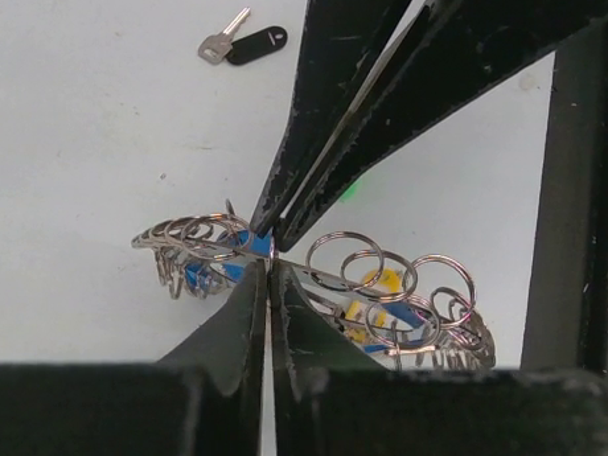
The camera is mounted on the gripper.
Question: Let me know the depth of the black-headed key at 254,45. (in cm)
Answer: 37.5

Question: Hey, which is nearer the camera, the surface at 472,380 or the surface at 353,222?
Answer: surface at 472,380

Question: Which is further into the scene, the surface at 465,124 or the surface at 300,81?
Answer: surface at 465,124

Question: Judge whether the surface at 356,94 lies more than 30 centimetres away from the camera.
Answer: no

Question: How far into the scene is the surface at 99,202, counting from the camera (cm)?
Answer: 35.4

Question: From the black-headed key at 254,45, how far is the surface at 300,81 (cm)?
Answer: 29.2

